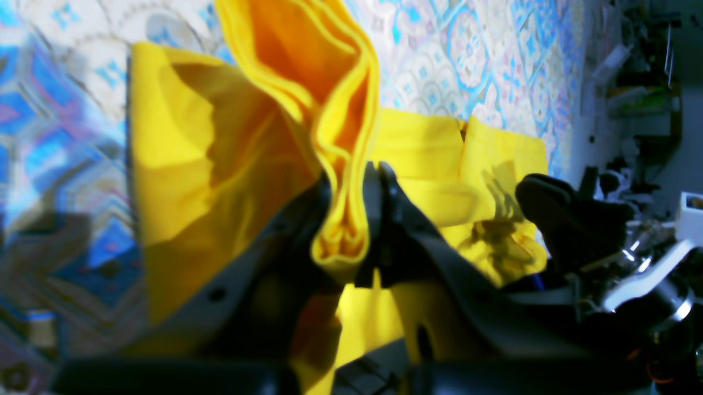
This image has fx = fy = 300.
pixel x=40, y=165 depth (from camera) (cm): 11.6
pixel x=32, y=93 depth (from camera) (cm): 11.3
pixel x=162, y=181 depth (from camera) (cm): 13.9
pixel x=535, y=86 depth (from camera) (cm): 47.3
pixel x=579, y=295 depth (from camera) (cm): 26.7
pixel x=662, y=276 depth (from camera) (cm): 22.8
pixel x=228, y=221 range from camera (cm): 14.8
